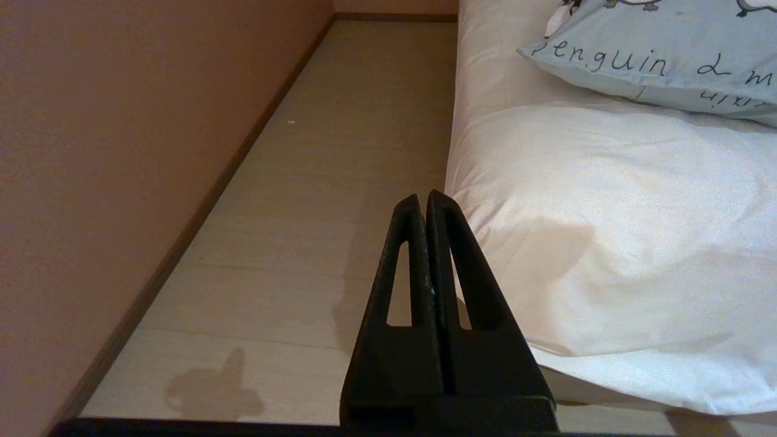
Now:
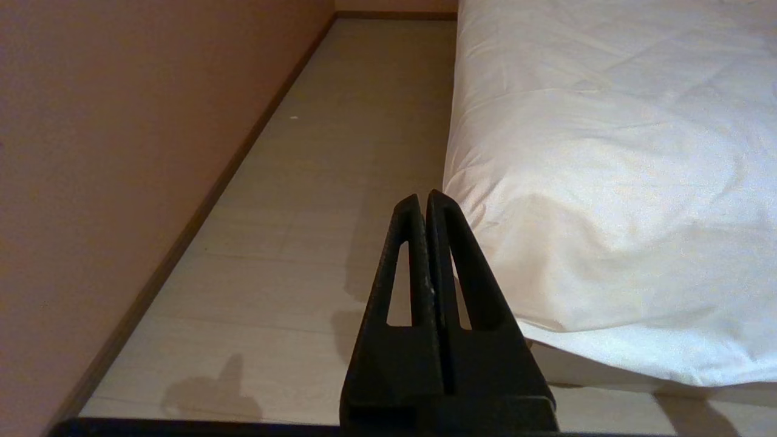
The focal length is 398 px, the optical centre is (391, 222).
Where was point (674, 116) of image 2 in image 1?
[690, 133]
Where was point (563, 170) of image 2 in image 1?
[572, 191]
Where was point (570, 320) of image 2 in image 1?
[577, 345]
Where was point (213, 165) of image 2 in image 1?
[209, 172]
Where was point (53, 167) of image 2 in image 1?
[39, 178]
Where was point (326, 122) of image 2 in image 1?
[325, 127]
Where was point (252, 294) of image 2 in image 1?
[248, 305]
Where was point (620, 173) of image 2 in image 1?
[633, 194]
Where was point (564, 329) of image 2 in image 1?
[571, 353]
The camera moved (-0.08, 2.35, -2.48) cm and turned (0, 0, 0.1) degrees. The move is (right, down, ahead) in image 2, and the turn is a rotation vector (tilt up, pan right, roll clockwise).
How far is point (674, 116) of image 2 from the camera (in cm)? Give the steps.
Same point in image 1: (690, 133)
Lens distortion: small
Without the rotation = (690, 133) rotated by (0, 0, -0.1) degrees = (690, 132)
Parallax in x = 690 − 674 = 16 px
Pixels from centre = 690 − 391 = 299 px
Depth = (focal length × move right − pixels from centre × move ahead) / parallax = (398 × (-0.08) − 299 × (-2.48)) / 16 = (-31.84 − (-741.52)) / 16 = 709.68 / 16 = 44.4 cm
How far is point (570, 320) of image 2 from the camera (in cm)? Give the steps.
Same point in image 1: (577, 345)
Lens distortion: small
Without the rotation = (577, 345) rotated by (0, 0, -0.1) degrees = (577, 345)
Parallax in y = 345 − 320 = 25 px
Pixels from centre = 345 − 222 = 123 px
Depth = (focal length × move down − pixels from centre × move ahead) / parallax = (398 × 2.35 − 123 × (-2.48)) / 25 = (935.3 − (-305.04)) / 25 = 1240.34 / 25 = 49.6 cm
